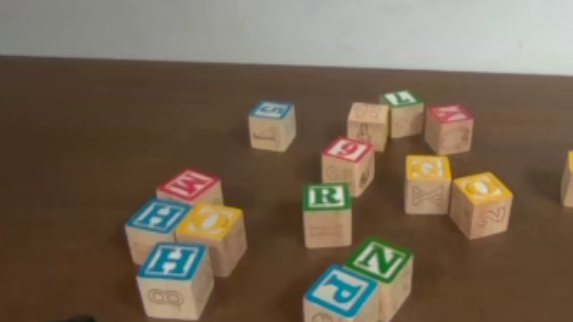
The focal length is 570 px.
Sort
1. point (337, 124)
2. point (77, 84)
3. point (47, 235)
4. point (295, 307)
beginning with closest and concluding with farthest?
point (295, 307)
point (47, 235)
point (337, 124)
point (77, 84)

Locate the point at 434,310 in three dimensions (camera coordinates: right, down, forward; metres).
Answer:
(0.085, 0.086, 0.318)

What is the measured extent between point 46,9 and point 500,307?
22.27 inches

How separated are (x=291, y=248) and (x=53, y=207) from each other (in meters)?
0.177

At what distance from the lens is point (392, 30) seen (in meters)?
0.593

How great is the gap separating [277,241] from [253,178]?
0.079 metres

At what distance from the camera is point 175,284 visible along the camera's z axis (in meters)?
0.316

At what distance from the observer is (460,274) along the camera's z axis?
0.341 m

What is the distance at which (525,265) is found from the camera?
0.341 metres

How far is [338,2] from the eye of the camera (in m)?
0.589

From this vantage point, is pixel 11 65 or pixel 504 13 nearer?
pixel 504 13

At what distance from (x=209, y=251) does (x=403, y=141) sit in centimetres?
20.7

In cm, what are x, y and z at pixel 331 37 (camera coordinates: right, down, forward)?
(5.1, -13.4, 61.1)

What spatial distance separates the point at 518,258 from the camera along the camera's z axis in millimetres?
348

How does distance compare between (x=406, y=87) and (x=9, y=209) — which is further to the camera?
(x=406, y=87)

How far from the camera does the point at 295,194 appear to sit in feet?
1.401

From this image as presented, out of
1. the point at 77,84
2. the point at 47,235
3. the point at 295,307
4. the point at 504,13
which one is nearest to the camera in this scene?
the point at 295,307

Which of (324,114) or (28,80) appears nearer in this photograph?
(324,114)

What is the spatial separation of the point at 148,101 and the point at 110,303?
0.265m

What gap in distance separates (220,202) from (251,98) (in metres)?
0.196

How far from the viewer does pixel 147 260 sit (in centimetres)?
33.0

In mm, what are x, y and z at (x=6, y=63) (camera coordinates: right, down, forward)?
(-298, -107, 677)

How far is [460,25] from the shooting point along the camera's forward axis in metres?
0.576
